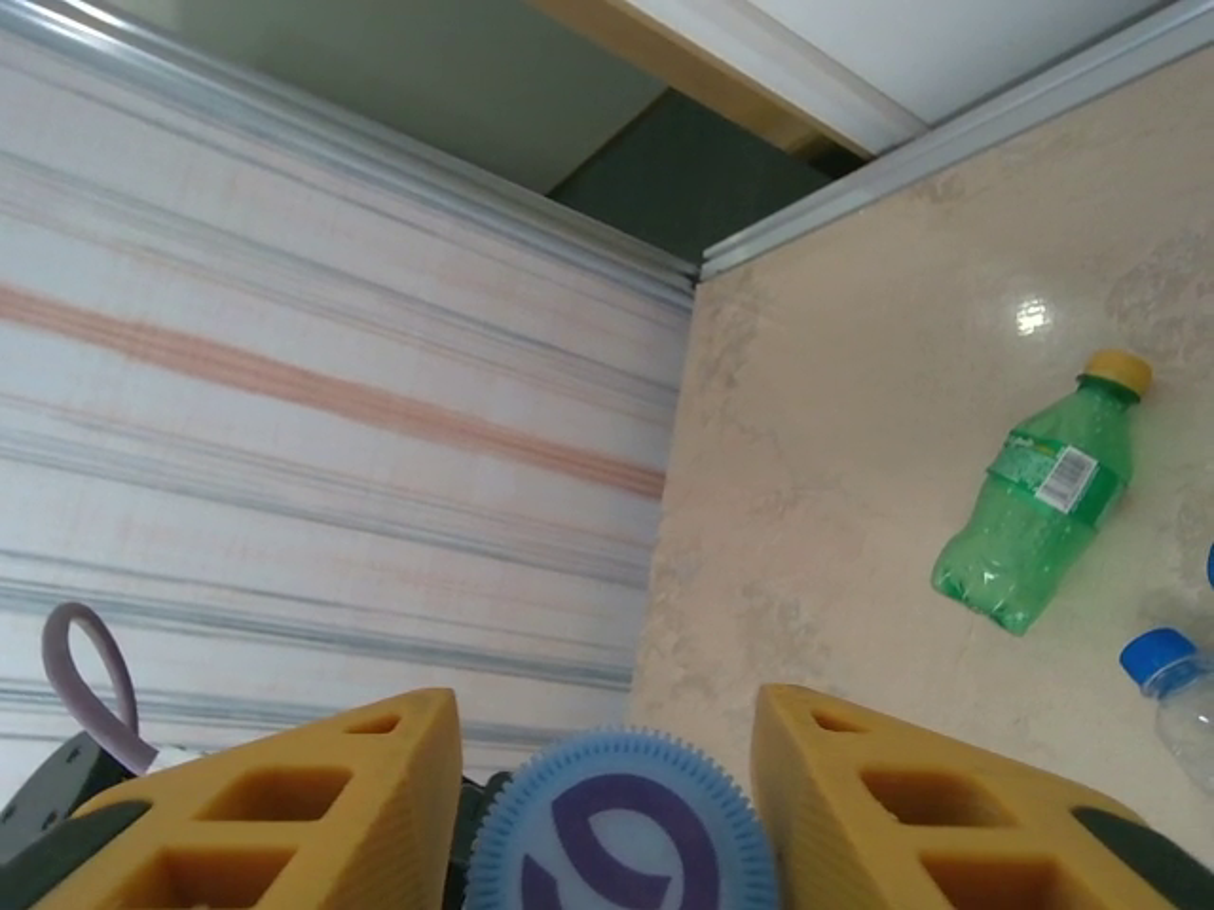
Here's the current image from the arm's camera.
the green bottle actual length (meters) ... 0.160
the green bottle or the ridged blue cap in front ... ridged blue cap
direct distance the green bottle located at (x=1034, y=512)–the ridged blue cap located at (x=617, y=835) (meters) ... 0.386
